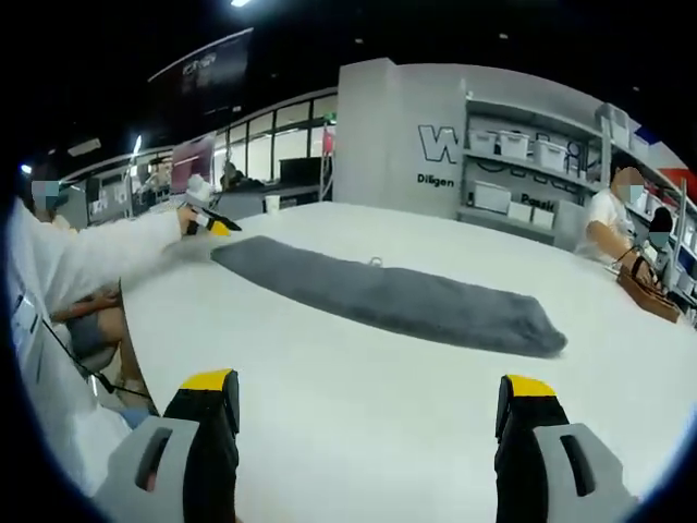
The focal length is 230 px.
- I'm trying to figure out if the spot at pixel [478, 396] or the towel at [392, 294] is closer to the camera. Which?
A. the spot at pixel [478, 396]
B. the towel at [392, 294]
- A.
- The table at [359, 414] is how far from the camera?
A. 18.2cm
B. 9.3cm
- A.
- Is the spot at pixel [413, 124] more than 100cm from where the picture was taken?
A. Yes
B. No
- A.
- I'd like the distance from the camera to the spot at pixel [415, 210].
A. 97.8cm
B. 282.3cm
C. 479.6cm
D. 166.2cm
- B.
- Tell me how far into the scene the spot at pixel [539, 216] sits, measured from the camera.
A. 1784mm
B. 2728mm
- A.
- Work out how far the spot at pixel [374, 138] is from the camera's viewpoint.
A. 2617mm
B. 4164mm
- A.
